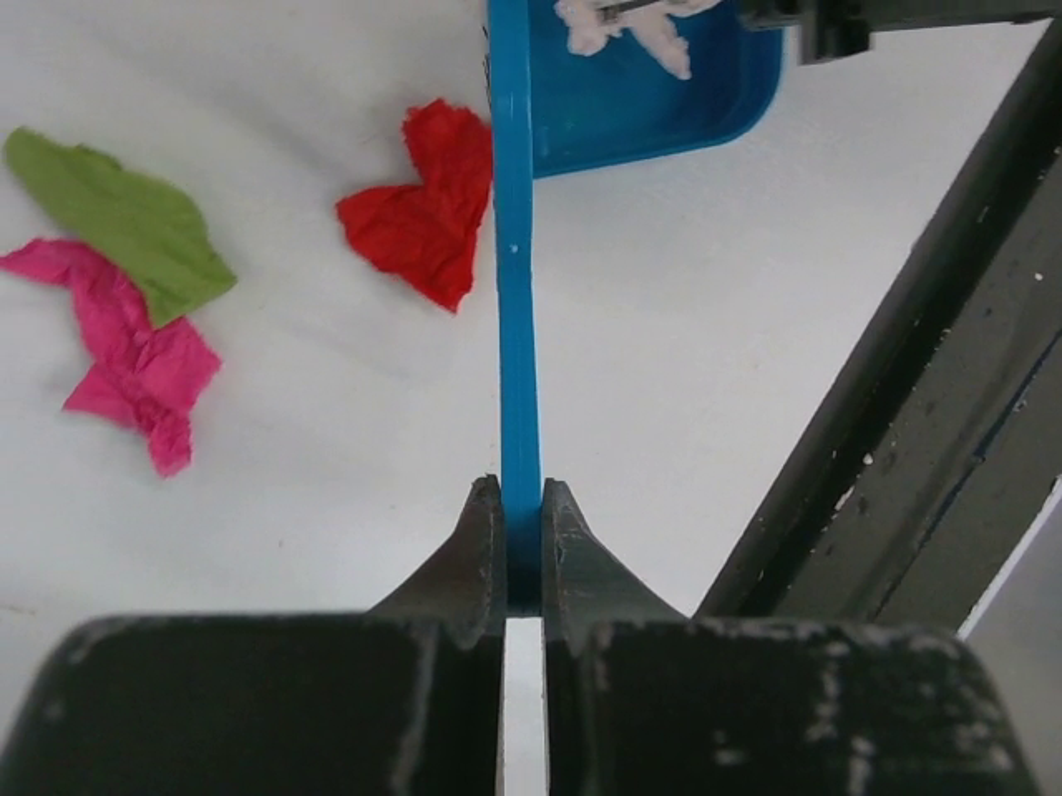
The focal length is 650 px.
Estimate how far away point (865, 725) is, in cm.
3.1
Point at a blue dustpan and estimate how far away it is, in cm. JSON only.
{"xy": [664, 100], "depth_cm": 28.1}
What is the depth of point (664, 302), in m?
0.312
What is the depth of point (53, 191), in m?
0.243
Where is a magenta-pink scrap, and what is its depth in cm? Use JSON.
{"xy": [135, 355], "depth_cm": 27.3}
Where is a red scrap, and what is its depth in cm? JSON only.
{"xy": [427, 218], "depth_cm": 27.9}
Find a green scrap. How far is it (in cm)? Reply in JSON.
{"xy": [125, 214], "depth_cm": 24.6}
